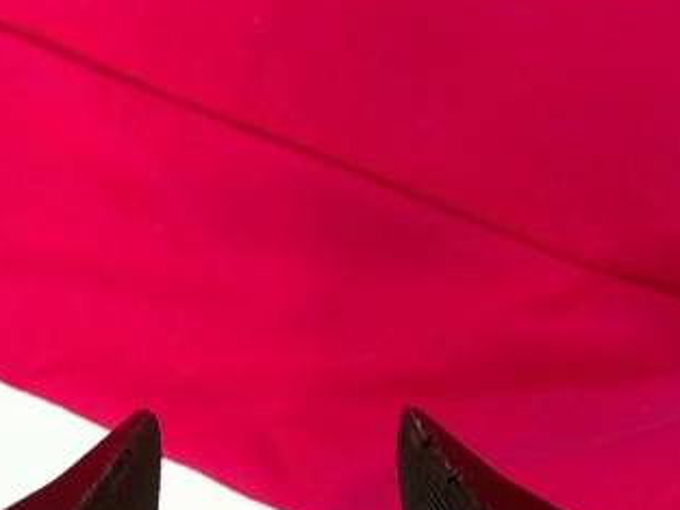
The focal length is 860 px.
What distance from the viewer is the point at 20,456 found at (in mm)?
283

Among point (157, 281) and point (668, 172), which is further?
point (157, 281)

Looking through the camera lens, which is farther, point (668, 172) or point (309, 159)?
point (309, 159)

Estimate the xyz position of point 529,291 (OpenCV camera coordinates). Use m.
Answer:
(0.047, 0.009, 0.217)

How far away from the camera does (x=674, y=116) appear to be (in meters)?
0.197

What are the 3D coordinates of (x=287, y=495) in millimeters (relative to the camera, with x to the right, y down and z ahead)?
(-16, 73, 253)

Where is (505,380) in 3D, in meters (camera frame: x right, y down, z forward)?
(0.043, 0.033, 0.224)

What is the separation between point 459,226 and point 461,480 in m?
0.114

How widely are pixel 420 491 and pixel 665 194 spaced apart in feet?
0.356

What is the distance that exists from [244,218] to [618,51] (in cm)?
10.1

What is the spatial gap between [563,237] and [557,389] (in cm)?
3.9

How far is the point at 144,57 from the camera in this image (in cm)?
22.4

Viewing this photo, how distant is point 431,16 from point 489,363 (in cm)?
8.8

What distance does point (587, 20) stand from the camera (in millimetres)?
196

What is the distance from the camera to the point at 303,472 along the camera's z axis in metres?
0.249

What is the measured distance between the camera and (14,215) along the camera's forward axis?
0.250m

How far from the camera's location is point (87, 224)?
0.245 metres

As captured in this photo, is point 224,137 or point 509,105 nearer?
point 509,105

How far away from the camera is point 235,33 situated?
8.51 inches

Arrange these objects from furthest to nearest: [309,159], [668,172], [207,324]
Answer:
[207,324]
[309,159]
[668,172]

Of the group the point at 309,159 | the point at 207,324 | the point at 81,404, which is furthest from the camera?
the point at 81,404

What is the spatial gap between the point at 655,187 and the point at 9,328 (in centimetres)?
19.1

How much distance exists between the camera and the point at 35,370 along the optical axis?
0.871 feet
